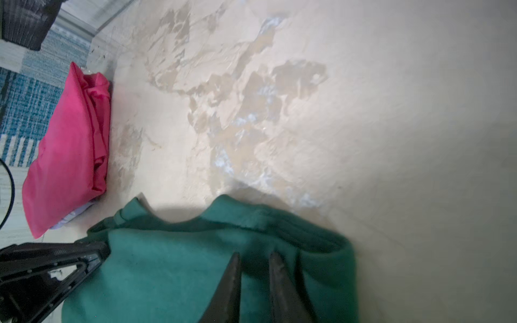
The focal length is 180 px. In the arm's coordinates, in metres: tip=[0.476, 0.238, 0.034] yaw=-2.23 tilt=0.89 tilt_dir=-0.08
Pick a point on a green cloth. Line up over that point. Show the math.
Green cloth: pixel (167, 274)
Spot straight below the gripper: (260, 260)
Gap right in the image ≈ -0.083 m
Gap up in the image ≈ -0.020 m
Image right, in the arm's axes = (cos(yaw), sin(yaw)) = (cos(-2.23), sin(-2.23)) = (-0.612, -0.790)
Image up, in the arm's axes = (-sin(yaw), cos(yaw)) = (0.790, -0.612)
Move = gap right * image right + gap up * image up = -0.083 * (-0.612, -0.790) + (-0.020) * (0.790, -0.612) = (0.035, 0.078) m
Goal = tip + move = (0.476, 0.238) + (0.035, 0.078) = (0.511, 0.316) m
Length of the move = sqrt(0.035^2 + 0.078^2) = 0.085 m
Lined up already (within 0.02 m)? 0.085 >= 0.02, so no
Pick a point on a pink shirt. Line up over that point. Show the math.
Pink shirt: pixel (66, 151)
Spot straight below the gripper: (260, 260)
Gap right in the image ≈ -0.336 m
Gap up in the image ≈ 0.108 m
Image right, in the arm's axes = (cos(yaw), sin(yaw)) = (cos(-2.23), sin(-2.23)) = (-0.612, -0.790)
Image up, in the arm's axes = (-sin(yaw), cos(yaw)) = (0.790, -0.612)
Move = gap right * image right + gap up * image up = -0.336 * (-0.612, -0.790) + 0.108 * (0.790, -0.612) = (0.291, 0.199) m
Goal = tip + move = (0.476, 0.238) + (0.291, 0.199) = (0.767, 0.437) m
Length of the move = sqrt(0.291^2 + 0.199^2) = 0.353 m
Lined up already (within 0.02 m)? 0.353 >= 0.02, so no
